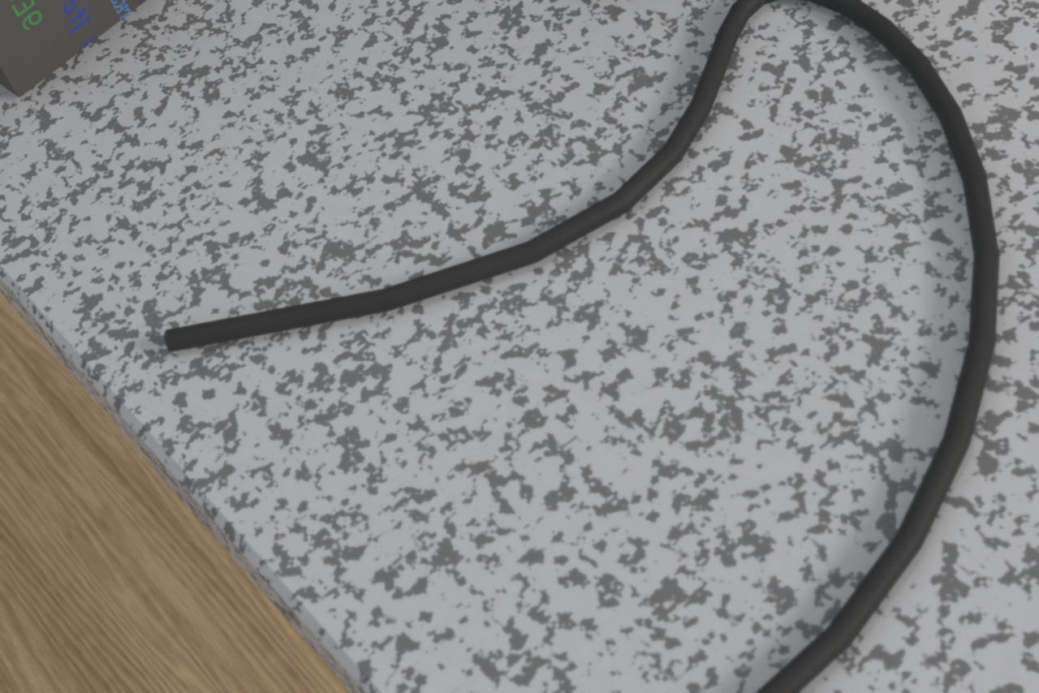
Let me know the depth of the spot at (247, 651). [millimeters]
Around 1243 mm.
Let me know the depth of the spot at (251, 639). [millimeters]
Around 1249 mm.
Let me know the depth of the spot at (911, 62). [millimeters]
Around 377 mm.
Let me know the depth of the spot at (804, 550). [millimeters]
Around 313 mm.
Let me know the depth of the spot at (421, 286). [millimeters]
Around 366 mm.
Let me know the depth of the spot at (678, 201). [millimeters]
Around 372 mm.
